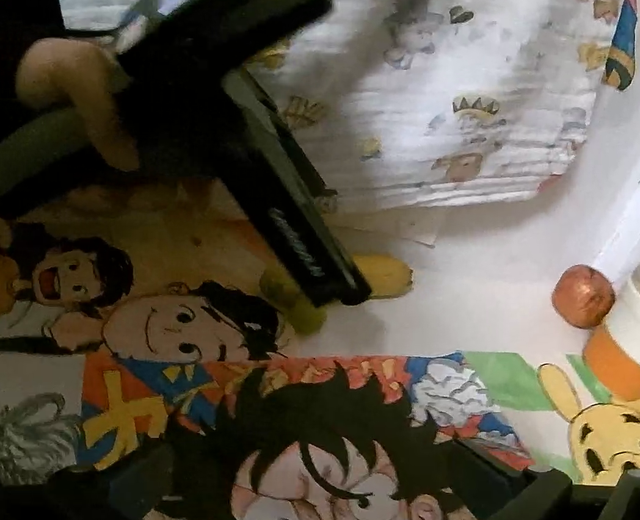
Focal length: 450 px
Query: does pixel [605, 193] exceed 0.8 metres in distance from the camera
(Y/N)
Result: N
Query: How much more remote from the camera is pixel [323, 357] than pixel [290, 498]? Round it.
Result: Around 0.09 metres, I think.
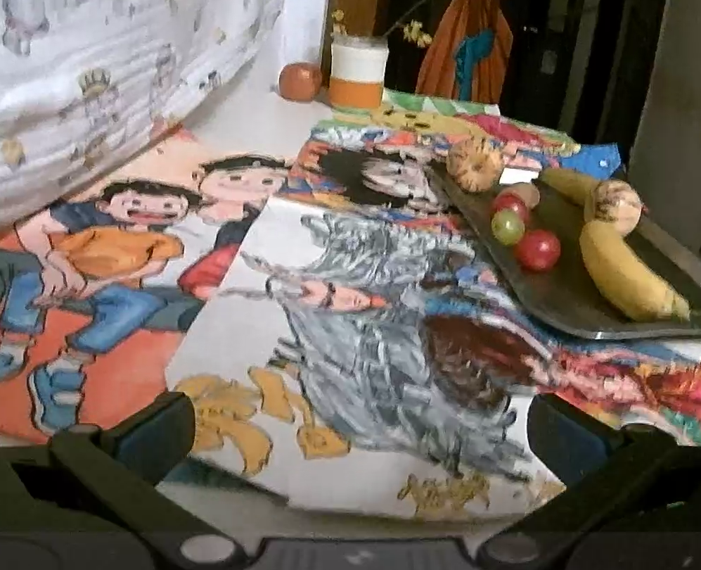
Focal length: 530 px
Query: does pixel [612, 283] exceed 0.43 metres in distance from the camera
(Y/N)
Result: N
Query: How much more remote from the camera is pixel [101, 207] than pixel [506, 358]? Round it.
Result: Around 0.10 metres, I think.
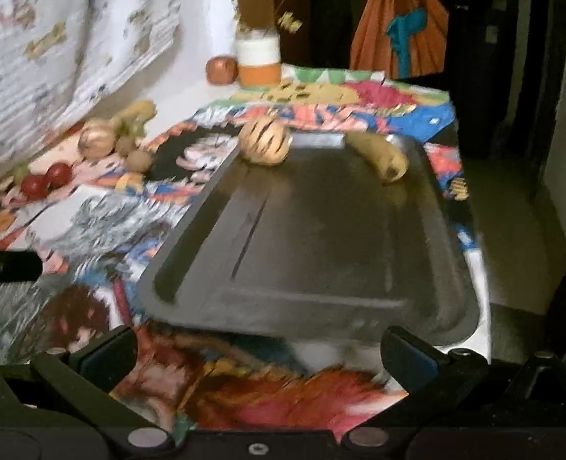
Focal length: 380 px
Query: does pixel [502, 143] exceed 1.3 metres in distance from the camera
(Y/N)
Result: Y
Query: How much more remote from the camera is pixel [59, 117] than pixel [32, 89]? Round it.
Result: Around 0.06 metres, I think.
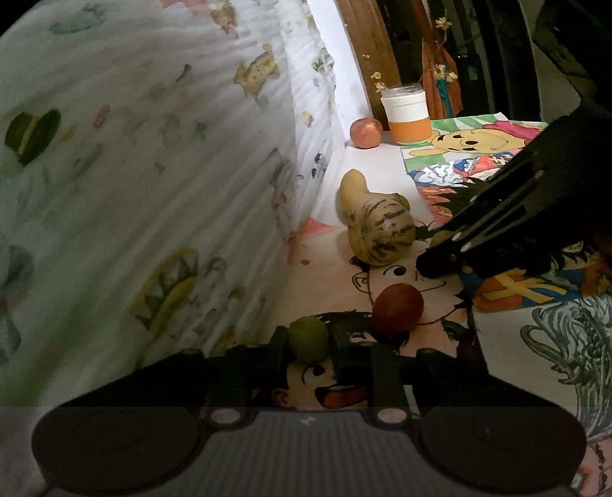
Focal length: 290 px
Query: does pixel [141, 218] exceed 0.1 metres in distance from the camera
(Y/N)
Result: N
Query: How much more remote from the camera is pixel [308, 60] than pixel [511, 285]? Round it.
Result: Around 0.10 metres, I think.
